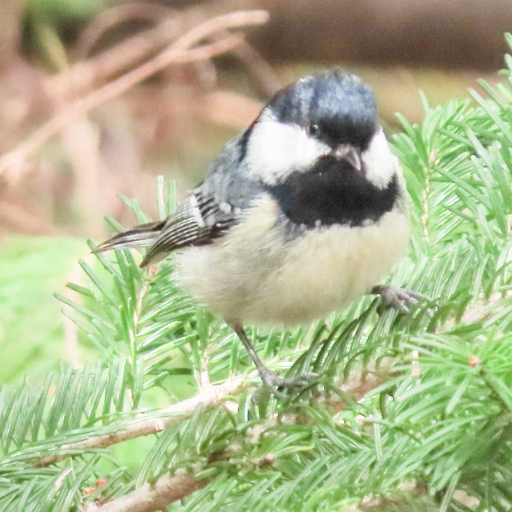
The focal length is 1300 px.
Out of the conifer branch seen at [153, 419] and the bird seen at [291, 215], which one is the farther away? The bird is further.
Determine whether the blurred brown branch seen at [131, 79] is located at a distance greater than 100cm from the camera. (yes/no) No.
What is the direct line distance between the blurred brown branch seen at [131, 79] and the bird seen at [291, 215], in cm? I get 22.4cm.
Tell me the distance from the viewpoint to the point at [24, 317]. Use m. 0.327m or so.
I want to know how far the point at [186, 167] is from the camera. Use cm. Roughly 66.5cm.
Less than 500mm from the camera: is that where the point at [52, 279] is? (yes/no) Yes.
